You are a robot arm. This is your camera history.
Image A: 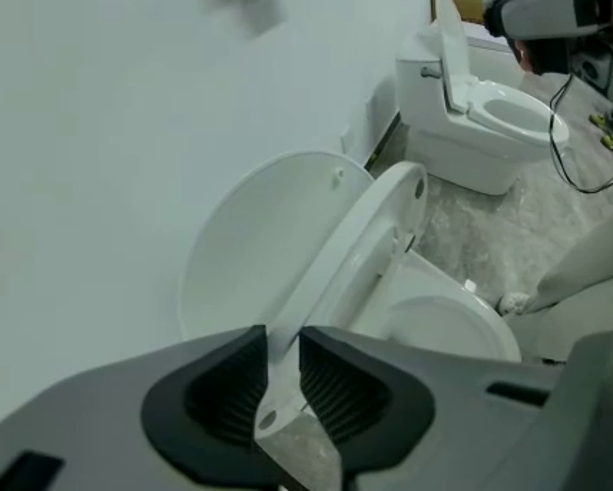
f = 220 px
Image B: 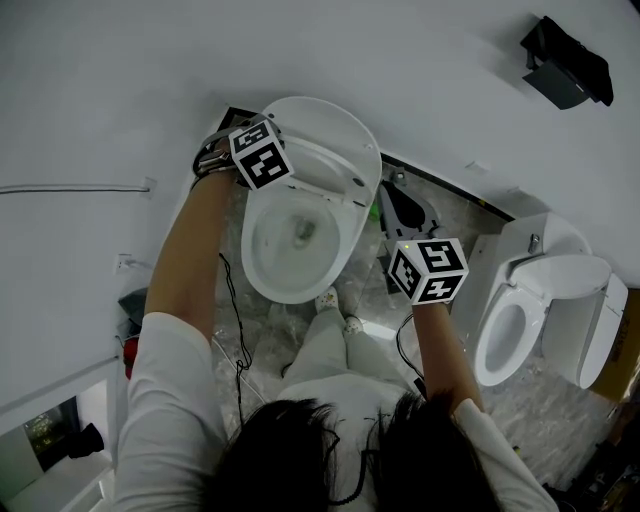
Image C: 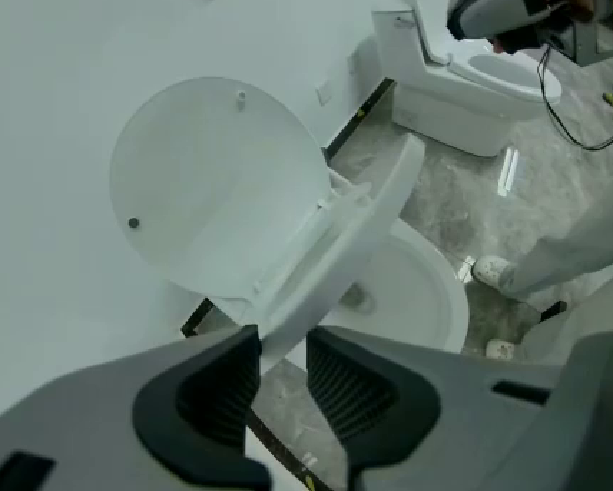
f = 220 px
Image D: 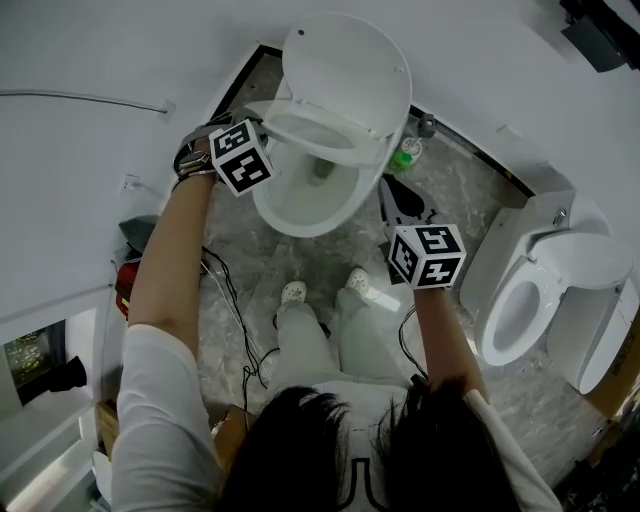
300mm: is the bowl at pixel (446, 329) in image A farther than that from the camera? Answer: yes
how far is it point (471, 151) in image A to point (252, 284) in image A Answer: 1079mm
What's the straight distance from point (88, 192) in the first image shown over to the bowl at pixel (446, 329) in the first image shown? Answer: 831mm
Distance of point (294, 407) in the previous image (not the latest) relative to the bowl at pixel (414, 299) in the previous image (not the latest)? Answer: 643mm
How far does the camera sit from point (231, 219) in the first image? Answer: 185mm
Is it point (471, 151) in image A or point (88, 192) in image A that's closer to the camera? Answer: point (88, 192) in image A
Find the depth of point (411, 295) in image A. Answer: 457mm
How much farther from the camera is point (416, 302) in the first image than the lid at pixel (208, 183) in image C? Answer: 143mm
